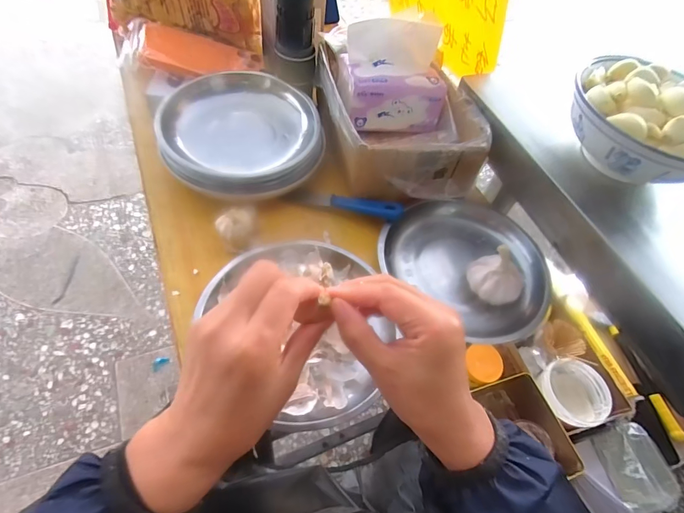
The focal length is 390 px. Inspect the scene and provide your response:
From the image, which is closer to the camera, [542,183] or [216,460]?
[216,460]

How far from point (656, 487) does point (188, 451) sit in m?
0.86

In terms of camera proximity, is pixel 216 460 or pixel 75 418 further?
pixel 75 418

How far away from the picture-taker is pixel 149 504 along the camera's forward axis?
0.667 feet

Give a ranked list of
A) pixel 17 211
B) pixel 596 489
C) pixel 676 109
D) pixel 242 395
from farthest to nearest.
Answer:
pixel 17 211 → pixel 596 489 → pixel 676 109 → pixel 242 395

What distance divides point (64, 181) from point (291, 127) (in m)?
1.17

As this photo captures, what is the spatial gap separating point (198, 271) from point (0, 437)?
880mm

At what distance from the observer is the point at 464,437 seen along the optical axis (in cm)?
23.6

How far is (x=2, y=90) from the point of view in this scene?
1.51 meters

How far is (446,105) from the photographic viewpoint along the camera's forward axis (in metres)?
0.48

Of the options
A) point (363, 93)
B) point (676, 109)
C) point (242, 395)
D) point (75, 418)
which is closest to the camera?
point (242, 395)

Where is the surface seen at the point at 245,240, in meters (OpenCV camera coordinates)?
(-0.100, -0.017, 0.406)

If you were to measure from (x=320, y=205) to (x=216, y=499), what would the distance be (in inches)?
14.56

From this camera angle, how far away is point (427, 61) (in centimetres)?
47.9

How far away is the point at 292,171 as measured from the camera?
18.08 inches

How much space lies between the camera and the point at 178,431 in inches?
8.35

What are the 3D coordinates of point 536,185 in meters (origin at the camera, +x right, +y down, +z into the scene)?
(0.199, -0.073, 0.399)

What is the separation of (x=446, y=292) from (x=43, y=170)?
1.46 metres

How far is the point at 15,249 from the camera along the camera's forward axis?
115.1 cm

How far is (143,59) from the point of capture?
0.49m

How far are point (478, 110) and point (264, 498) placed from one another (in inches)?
21.37

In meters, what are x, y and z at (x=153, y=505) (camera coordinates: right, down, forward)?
(-0.098, 0.130, 0.203)
